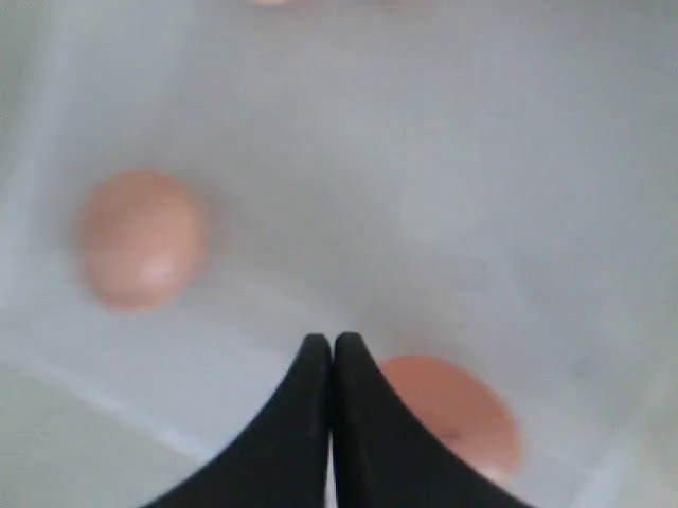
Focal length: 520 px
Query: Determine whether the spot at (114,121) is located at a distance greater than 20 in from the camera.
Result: No.
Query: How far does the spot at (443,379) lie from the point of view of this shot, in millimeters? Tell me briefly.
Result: The depth of the spot at (443,379) is 208 mm.
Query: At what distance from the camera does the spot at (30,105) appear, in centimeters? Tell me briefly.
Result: The spot at (30,105) has a depth from the camera of 21.1 cm.
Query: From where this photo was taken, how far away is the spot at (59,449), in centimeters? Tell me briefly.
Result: Along the camera's viewing axis, the spot at (59,449) is 23.0 cm out.
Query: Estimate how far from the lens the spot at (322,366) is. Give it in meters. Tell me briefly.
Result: The depth of the spot at (322,366) is 0.099 m.
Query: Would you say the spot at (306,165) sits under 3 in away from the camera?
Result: No.
